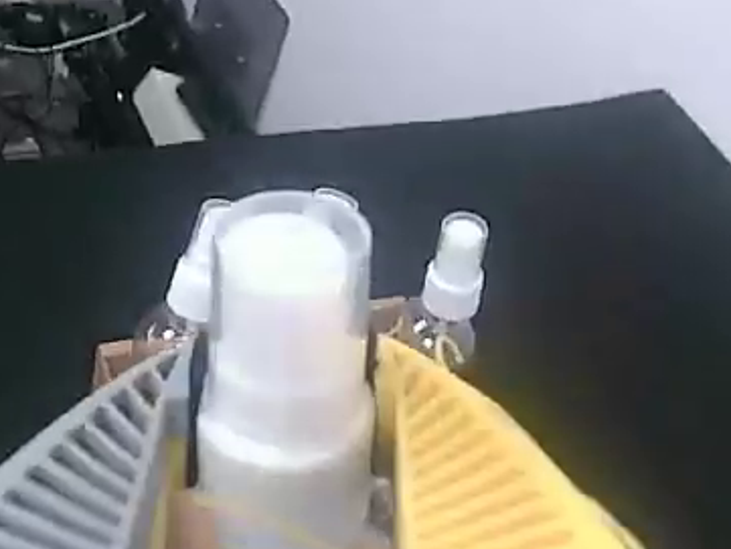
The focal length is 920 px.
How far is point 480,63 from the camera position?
0.995 metres

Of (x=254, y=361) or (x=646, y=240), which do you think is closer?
(x=254, y=361)

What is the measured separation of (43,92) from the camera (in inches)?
61.10

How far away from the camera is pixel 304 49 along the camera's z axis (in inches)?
50.05

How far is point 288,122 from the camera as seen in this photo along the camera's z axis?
4.400ft

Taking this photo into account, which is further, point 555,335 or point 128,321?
point 555,335

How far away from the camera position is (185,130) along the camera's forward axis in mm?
1447

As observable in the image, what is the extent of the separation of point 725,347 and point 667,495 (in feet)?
0.466

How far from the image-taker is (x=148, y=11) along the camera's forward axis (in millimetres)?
1588

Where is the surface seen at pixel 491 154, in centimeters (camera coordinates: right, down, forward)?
(9.5, -9.0, 69.4)

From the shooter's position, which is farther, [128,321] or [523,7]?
[523,7]

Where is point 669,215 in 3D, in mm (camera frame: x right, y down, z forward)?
(228, -45, 704)

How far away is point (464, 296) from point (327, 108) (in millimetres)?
882

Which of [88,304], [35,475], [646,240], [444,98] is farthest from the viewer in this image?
[444,98]

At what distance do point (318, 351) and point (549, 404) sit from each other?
44.5 cm

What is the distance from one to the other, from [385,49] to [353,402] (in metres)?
1.045

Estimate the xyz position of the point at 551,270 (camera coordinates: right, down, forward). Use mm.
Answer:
(124, -3, 624)

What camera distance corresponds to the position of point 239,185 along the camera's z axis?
60.3cm

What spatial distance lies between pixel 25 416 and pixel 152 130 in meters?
1.031

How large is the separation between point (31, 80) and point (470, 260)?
53.71 inches

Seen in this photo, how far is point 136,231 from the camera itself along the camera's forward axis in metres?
0.553

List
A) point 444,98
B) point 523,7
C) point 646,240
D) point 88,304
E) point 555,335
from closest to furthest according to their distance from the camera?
point 88,304
point 555,335
point 646,240
point 523,7
point 444,98

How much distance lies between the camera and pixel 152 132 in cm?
142.9
